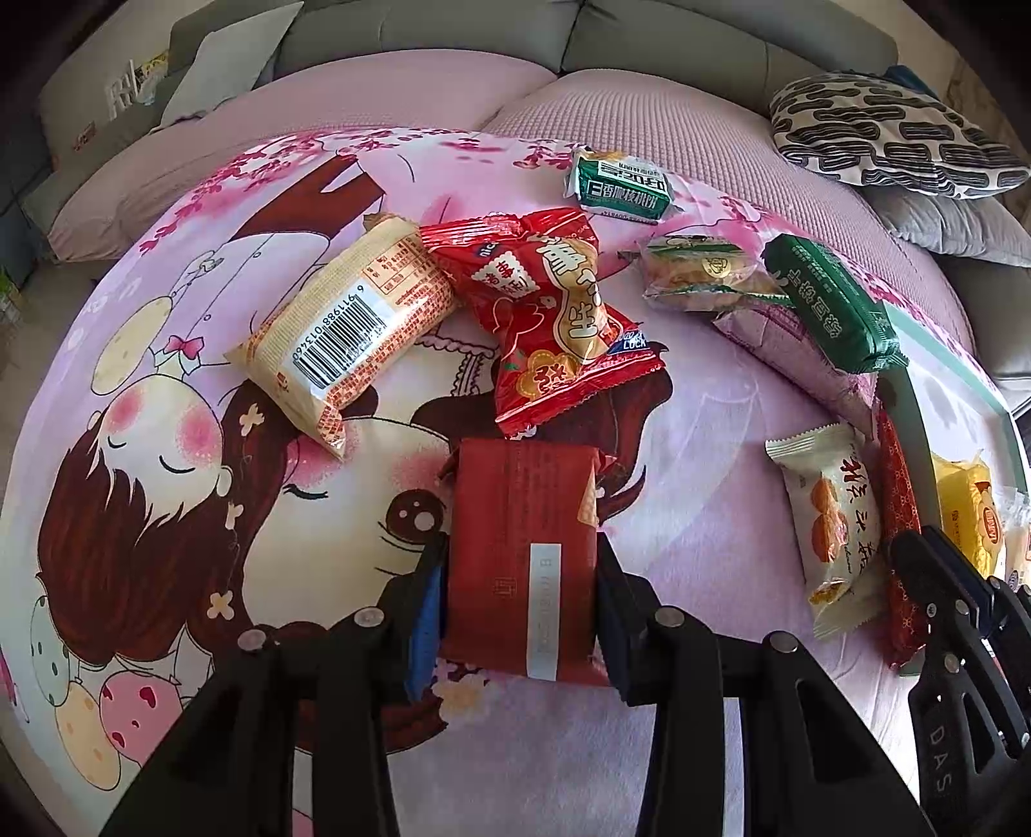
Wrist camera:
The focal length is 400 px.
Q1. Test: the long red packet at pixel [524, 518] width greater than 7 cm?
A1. No.

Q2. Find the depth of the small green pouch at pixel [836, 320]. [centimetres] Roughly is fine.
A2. 12 cm.

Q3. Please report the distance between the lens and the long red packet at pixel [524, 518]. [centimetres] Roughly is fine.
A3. 11 cm.

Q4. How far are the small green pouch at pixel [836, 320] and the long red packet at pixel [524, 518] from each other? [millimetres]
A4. 152 mm.

